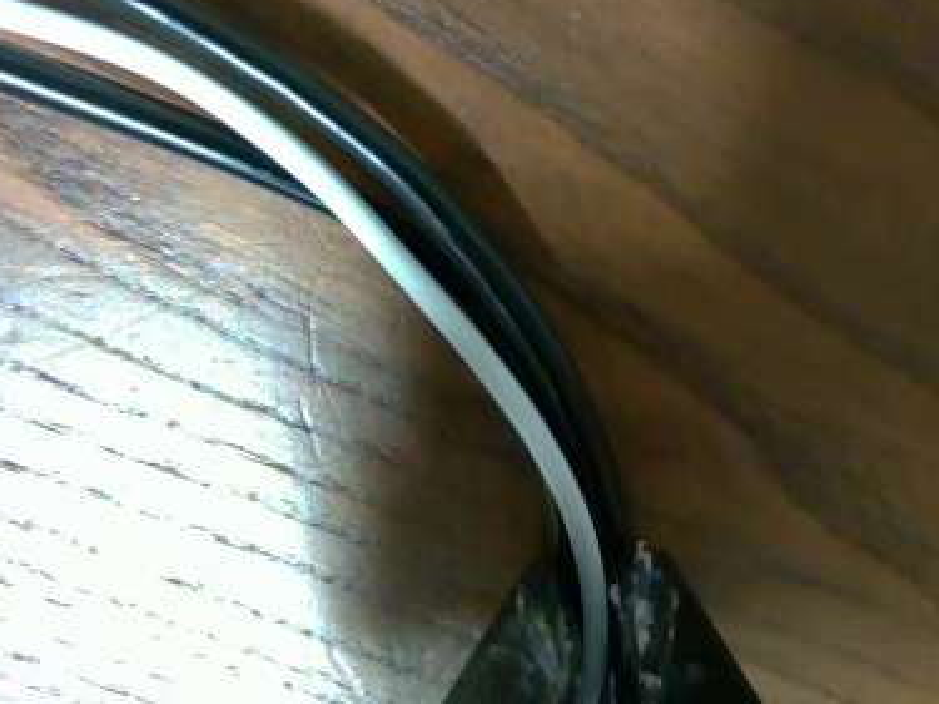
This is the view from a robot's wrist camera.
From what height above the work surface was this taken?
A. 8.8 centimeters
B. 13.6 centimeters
A. 8.8 centimeters
